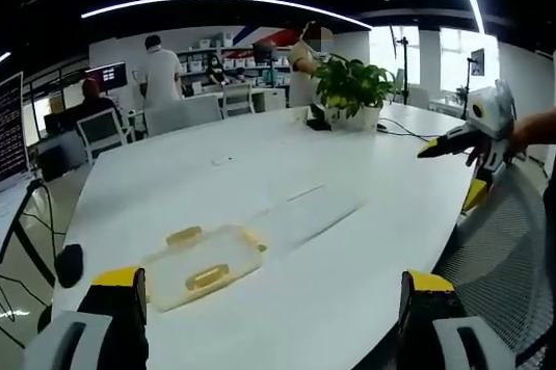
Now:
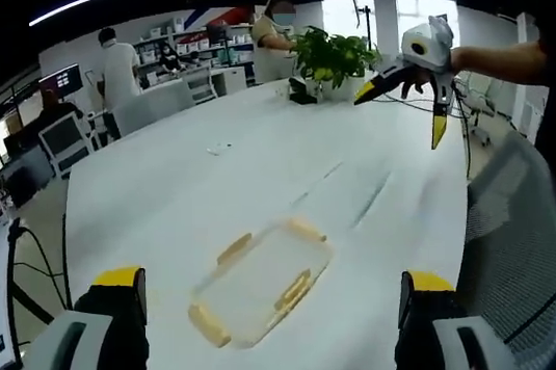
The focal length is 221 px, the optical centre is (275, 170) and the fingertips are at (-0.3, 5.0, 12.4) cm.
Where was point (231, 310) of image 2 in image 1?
[162, 281]
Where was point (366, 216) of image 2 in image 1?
[314, 238]
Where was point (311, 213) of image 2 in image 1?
[264, 226]
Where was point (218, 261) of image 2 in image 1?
[168, 241]
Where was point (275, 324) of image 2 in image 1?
[187, 302]
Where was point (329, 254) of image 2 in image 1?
[260, 261]
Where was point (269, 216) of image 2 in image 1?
[227, 220]
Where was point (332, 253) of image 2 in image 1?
[262, 261]
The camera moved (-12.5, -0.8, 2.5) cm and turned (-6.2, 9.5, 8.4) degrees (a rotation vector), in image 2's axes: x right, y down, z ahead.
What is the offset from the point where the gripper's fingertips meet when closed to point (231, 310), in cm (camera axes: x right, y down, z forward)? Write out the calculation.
In image 1: (162, 281)
Lens distortion: too large to triangulate
Depth by eye ≈ 21.7 cm
Right of the camera ≈ -5.2 cm
Down from the camera ≈ 16.4 cm
Offset = (right, down, depth) − fingertips = (-5.2, 16.4, 21.7) − (-0.3, 5.0, 12.4) = (-4.9, 11.4, 9.3) cm
Between the fingers? no
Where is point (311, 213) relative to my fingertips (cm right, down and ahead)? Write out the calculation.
In image 1: (264, 226)
Lens distortion: small
With the camera's turn undone = (264, 226) rotated by (6.2, -9.5, -8.4) degrees = (234, 206)
Shift in x = 234 − 311 = -77 px
Pixels from centre = 234 − 275 = -41 px
Depth = (focal length × move right − pixels from centre × move ahead) / shift = (221 × (-12.5) − (-41) × 2.5) / (-77) = (-2762.5 − (-102.5)) / (-77) = -2660 / (-77) = 34.5 cm
Right of the camera ≈ 5.7 cm
Down from the camera ≈ 6.9 cm
Offset = (right, down, depth) − fingertips = (5.7, 6.9, 34.5) − (-0.3, 5.0, 12.4) = (6.0, 1.9, 22.1) cm
Between the fingers? no
